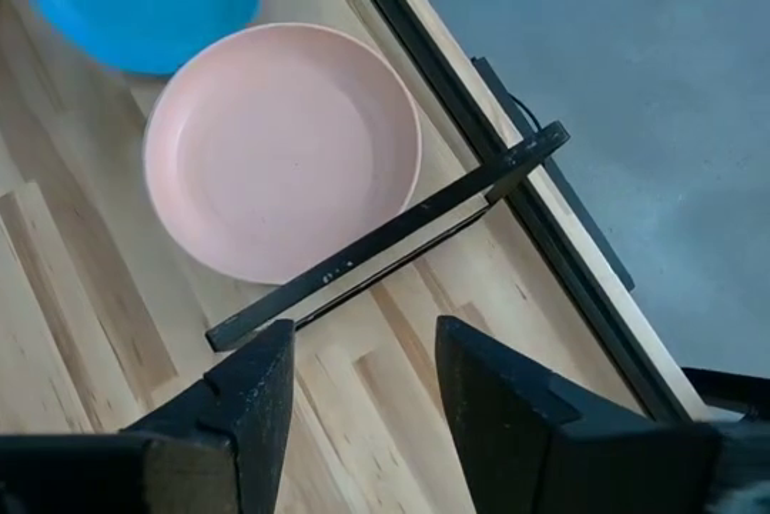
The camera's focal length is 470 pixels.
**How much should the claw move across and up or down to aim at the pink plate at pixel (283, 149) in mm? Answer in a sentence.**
In the plane at right angles to the fingers, the tool must move to align with the pink plate at pixel (283, 149) by 40 millimetres to the left and 10 millimetres up.

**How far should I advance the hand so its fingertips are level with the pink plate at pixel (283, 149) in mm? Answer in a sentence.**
To be level with the pink plate at pixel (283, 149), the gripper must still advance 260 millimetres.

